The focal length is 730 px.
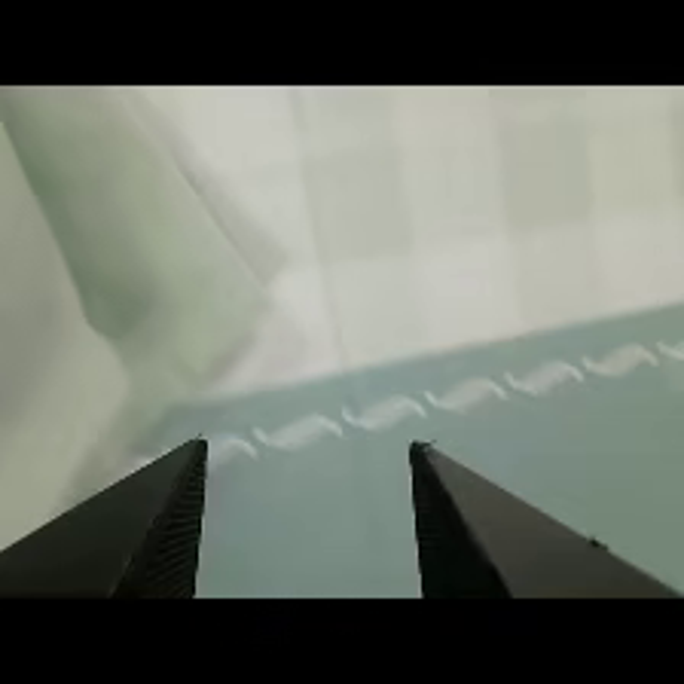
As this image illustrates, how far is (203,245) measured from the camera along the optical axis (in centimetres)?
26.4

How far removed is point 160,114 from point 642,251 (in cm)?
19.7

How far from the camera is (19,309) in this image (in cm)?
25.6

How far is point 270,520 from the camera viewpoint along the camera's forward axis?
280 mm

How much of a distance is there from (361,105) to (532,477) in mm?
161

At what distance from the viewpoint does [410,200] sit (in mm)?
279

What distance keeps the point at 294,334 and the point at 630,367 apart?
0.462 ft

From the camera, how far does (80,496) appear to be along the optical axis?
0.876 feet

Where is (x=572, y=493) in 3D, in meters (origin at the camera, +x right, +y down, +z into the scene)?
(0.104, 0.057, 0.301)

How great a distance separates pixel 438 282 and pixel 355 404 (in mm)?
57

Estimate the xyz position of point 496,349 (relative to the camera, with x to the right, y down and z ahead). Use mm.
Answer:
(70, -2, 291)

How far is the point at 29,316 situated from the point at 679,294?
256mm

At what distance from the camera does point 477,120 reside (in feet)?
0.918

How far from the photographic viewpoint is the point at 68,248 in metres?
0.255

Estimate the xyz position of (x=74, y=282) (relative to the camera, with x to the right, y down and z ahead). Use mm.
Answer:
(-86, -25, 257)

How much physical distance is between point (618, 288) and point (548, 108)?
3.05 inches

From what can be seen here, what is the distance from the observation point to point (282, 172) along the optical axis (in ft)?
0.877

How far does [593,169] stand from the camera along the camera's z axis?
0.291 meters
